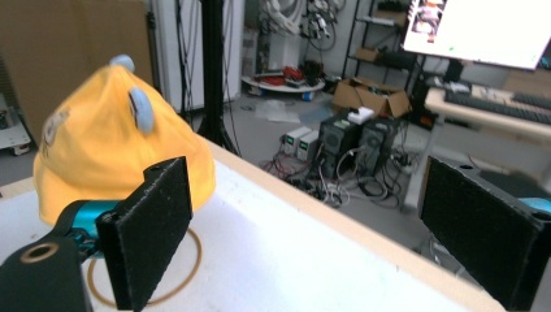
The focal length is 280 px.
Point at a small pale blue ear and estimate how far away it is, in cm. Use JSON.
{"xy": [140, 104], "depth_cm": 25.1}
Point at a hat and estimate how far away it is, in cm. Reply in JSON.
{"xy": [116, 130], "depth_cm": 26.6}
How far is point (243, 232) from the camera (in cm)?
49.9
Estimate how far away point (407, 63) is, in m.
2.681
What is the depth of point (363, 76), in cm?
333.3
